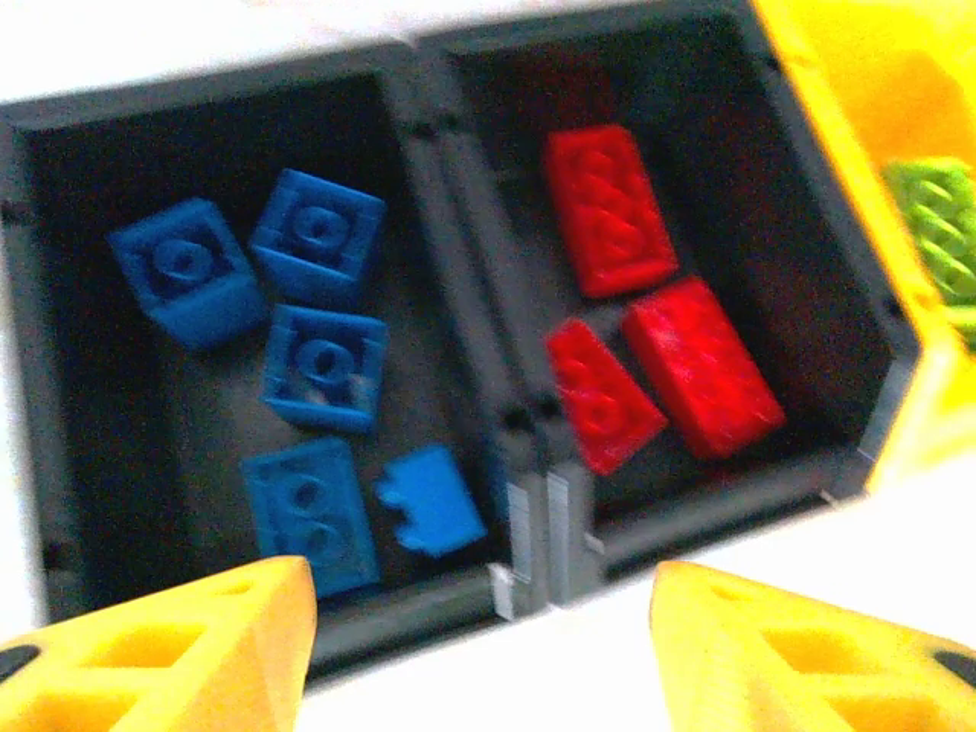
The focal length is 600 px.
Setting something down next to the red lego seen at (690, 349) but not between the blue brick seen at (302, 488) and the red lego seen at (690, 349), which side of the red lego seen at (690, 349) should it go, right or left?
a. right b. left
a
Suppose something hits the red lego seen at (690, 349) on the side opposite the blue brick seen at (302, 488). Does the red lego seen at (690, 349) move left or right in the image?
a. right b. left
b
